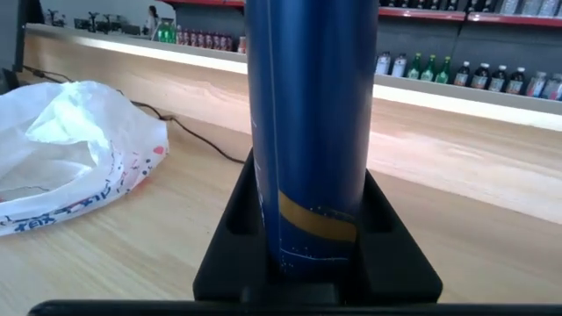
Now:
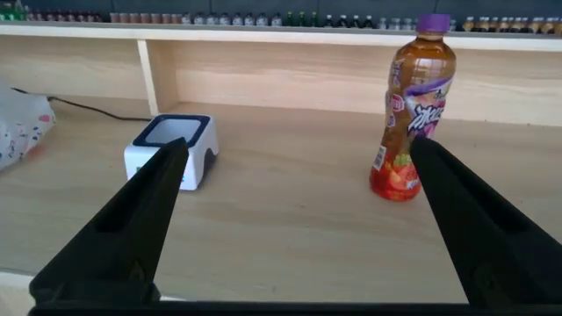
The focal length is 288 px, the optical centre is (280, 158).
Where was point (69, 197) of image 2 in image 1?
[155, 271]
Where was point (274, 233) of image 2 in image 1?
out of view
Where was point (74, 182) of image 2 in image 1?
[165, 245]
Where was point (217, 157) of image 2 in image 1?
hidden
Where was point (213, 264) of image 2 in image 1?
out of view
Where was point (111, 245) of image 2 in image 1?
on the gripper
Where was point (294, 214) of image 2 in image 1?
out of view
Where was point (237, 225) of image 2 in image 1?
out of view
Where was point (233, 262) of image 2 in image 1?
out of view
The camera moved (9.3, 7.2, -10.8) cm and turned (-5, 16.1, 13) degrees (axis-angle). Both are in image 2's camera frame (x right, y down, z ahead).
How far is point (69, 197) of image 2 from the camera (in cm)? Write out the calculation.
In image 1: (155, 271)
Lens distortion: small
Without the rotation = (155, 271) rotated by (5, -16.1, -13) degrees = (83, 297)
Disparity in y = 297 − 197 = 100 px
Pixels from centre = 297 − 158 = 139 px
Depth = (focal length × move down − pixels from centre × move ahead) ÷ disparity = (288 × 7.2 − 139 × (-10.8)) ÷ 100 = (2073.6 − (-1501.2)) ÷ 100 = 3574.8 ÷ 100 = 35.7 cm
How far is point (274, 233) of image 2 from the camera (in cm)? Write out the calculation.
In image 1: out of view, so can't triangulate
Depth ≈ 31.7 cm
